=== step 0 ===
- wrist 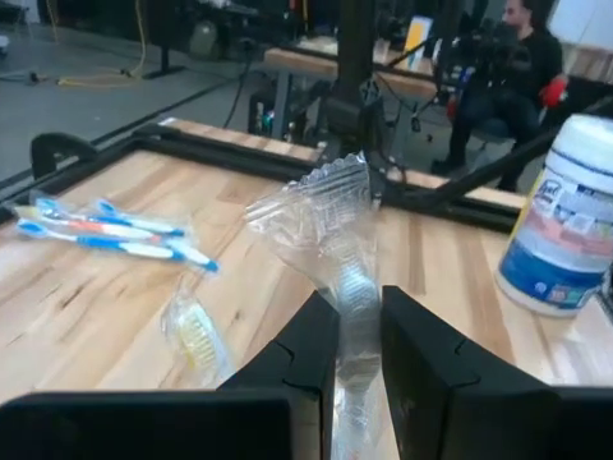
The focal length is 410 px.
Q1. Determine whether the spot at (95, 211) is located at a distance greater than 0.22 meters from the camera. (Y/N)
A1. Y

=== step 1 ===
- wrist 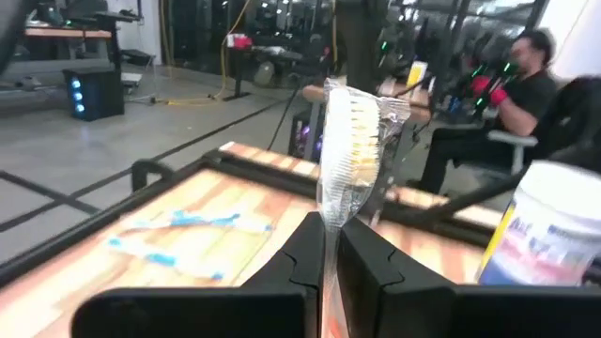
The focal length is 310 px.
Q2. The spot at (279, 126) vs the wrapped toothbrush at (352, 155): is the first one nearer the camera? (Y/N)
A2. N

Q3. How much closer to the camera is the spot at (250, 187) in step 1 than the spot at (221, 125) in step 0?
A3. 2.68 meters

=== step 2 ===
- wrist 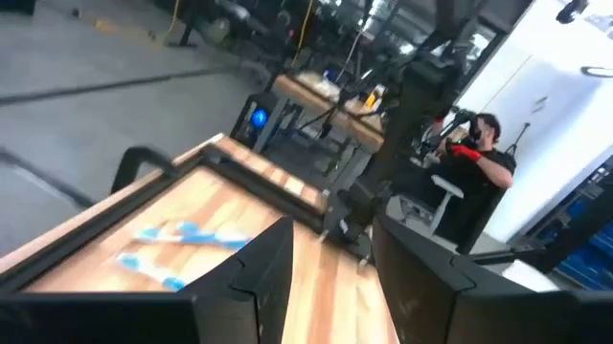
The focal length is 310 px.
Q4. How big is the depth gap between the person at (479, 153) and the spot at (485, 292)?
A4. Around 2.02 meters

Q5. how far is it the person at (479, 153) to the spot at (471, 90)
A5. Around 2.88 meters

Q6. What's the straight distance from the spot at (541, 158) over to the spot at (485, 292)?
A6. Around 5.20 meters

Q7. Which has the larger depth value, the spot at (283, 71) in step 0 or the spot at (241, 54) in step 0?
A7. The spot at (241, 54) in step 0

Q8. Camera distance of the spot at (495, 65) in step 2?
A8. Around 4.27 meters

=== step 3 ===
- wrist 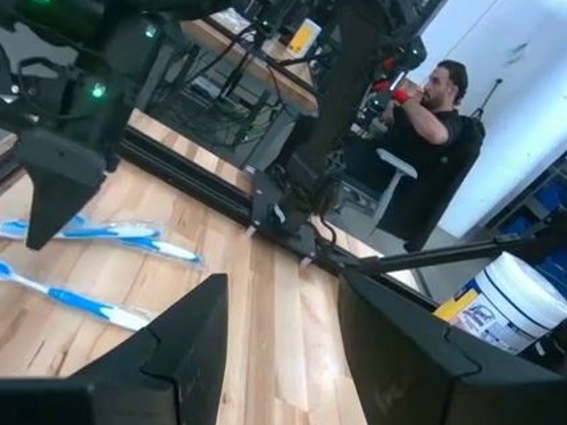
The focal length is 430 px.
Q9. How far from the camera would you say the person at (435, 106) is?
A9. Around 2.29 meters

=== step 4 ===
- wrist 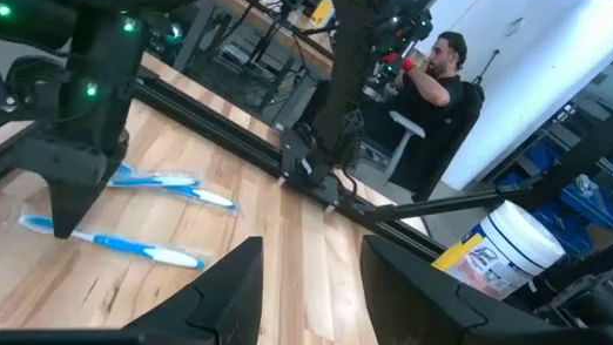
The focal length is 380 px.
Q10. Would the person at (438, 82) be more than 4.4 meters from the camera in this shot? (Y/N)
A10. N

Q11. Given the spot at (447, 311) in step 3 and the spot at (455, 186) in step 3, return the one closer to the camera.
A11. The spot at (447, 311) in step 3

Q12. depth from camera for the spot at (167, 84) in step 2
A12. Around 3.05 meters

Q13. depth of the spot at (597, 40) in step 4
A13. Around 4.18 meters

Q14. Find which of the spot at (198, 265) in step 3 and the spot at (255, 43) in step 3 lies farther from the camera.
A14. The spot at (255, 43) in step 3

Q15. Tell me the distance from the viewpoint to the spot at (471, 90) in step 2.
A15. Around 4.46 meters

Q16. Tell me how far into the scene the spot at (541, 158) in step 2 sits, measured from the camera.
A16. Around 4.19 meters

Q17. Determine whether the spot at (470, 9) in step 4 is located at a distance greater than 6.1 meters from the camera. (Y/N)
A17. N

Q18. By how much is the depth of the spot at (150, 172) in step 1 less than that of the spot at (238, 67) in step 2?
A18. 4.25 meters

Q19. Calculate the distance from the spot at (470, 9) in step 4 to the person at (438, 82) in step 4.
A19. Around 2.87 meters

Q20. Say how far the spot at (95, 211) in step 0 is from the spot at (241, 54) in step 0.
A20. Around 4.87 meters

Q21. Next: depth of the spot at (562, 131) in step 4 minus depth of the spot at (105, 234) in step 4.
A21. Around 4.40 meters

